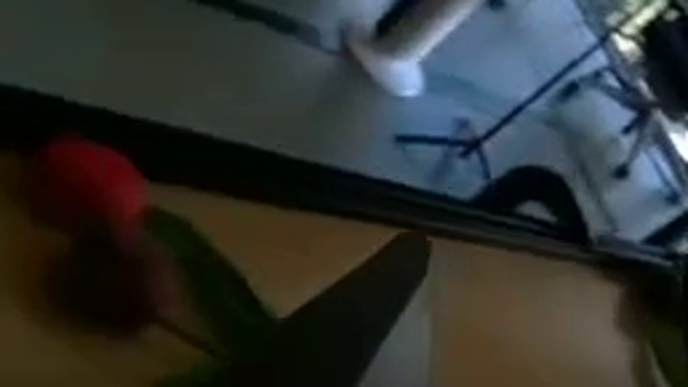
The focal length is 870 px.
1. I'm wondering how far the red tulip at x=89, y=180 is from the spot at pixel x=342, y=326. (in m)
around 0.298 metres
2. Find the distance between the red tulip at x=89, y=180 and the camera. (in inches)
around 14.2 inches
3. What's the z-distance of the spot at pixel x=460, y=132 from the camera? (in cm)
around 252.3 centimetres
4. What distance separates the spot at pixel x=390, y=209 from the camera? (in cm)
around 51.7 centimetres
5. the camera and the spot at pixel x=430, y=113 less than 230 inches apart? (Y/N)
Y
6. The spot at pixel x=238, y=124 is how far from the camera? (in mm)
around 1875 millimetres
